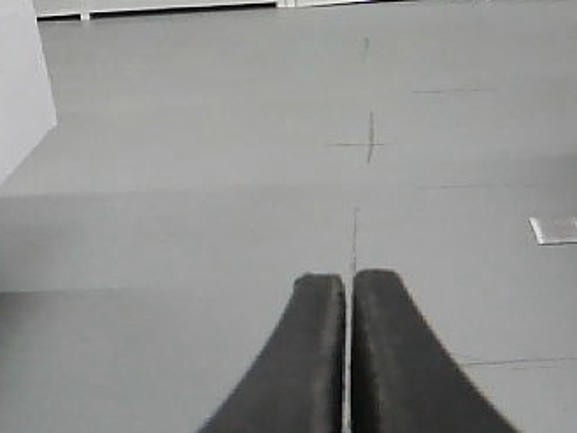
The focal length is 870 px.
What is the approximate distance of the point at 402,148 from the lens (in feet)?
8.06

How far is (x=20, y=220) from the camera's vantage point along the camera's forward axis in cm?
228.8

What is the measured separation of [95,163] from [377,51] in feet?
3.97

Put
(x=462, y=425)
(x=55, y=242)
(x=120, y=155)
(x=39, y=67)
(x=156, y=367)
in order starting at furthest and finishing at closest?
(x=120, y=155), (x=55, y=242), (x=39, y=67), (x=156, y=367), (x=462, y=425)

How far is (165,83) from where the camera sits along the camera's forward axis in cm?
311.2

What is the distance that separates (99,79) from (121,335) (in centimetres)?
164.4

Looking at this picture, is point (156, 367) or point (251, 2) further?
point (251, 2)

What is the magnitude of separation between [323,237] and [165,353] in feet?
1.63

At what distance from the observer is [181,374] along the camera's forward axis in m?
1.67

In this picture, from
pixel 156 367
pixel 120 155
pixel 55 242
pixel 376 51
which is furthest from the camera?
pixel 376 51

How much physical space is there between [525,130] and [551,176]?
30.2cm

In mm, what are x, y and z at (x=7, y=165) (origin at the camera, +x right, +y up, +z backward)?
(-543, 101, -1721)

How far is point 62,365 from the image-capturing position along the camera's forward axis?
1736mm

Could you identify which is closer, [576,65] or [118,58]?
[576,65]

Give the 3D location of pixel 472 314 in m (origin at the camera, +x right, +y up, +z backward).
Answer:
(0.366, -0.195, -1.741)

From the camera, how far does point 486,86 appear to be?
9.250 ft

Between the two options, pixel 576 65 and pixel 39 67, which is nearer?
pixel 39 67

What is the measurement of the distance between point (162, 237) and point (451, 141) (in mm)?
879

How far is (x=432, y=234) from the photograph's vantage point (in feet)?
6.63

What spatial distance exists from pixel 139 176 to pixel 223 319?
777 mm

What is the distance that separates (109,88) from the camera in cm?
312.7

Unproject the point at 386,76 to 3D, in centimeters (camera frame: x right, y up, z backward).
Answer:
(34.1, 49.0, -298.6)

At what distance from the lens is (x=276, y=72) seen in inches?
122.95
